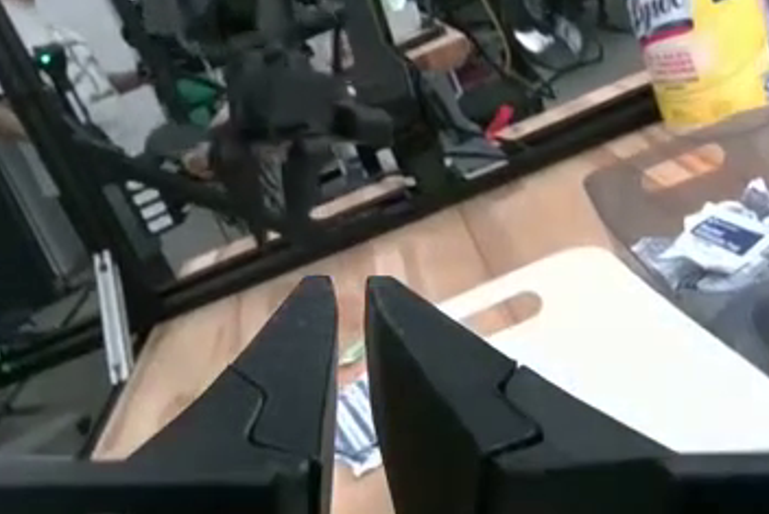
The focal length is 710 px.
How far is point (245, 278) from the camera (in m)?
0.821
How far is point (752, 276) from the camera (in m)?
0.391
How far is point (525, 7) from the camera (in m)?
4.522
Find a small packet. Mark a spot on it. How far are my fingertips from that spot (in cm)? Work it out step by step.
Where the fingertips would meet: pixel (363, 316), depth ~ 10.9 cm
Small packet: pixel (724, 239), depth ~ 42.5 cm
Ahead = object depth - fingertip depth = 42.5 - 10.9 = 31.6 cm
Right of the fingertips ~ 24.9 cm
Down from the fingertips ~ 0.8 cm
Total distance = sqrt(ahead**2 + right**2 + down**2) = sqrt(31.6**2 + 24.9**2 + 0.8**2) = 40.2 cm
